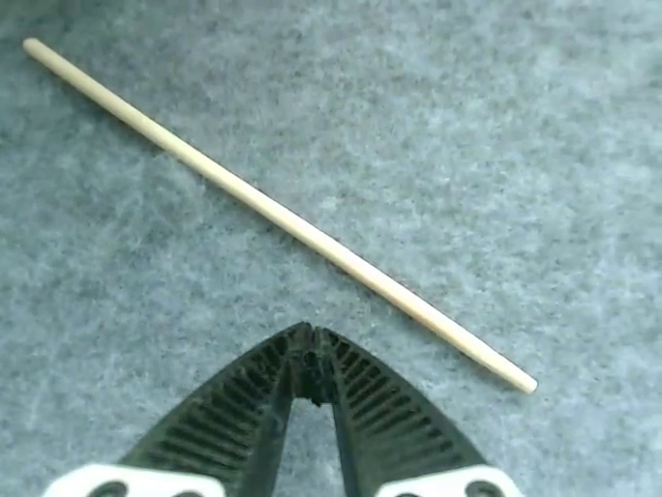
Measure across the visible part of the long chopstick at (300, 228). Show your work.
Real size: about 19.8 cm
Edges: (24, 42), (535, 388)
Size in pixels = sqrt((535 - 24)^2 + (388 - 42)^2) = 617 px
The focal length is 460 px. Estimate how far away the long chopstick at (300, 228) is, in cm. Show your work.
Distance from the camera = focal length * real size / size in pixels = 460 * 19.8 / 617 = 14.8 cm
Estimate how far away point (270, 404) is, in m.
0.095
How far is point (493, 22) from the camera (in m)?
0.152
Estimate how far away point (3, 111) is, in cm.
15.7
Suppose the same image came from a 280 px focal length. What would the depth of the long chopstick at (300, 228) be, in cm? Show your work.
Distance from the camera = focal length * real size / size in pixels = 280 * 19.8 / 617 = 9.0 cm
